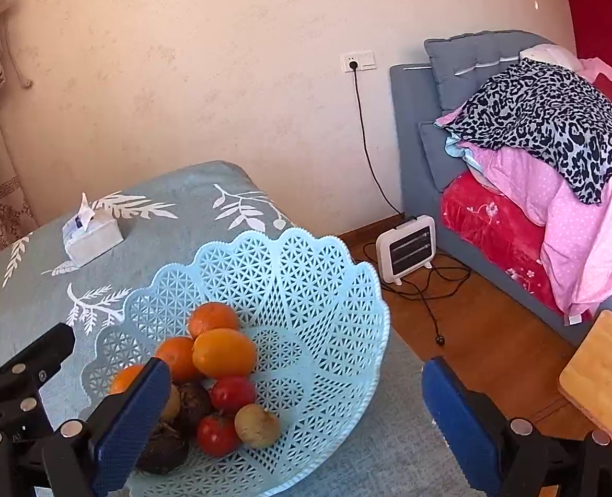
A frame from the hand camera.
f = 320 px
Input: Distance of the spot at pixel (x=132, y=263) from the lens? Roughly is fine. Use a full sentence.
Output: In camera coordinates, the spot at pixel (x=132, y=263) has a depth of 39 cm.
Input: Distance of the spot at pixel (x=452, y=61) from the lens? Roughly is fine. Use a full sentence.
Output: In camera coordinates, the spot at pixel (x=452, y=61) has a depth of 118 cm.
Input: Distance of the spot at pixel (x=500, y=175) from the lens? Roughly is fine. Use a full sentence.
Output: In camera coordinates, the spot at pixel (x=500, y=175) has a depth of 106 cm.
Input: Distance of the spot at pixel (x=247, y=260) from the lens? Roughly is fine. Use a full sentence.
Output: In camera coordinates, the spot at pixel (x=247, y=260) has a depth of 27 cm.
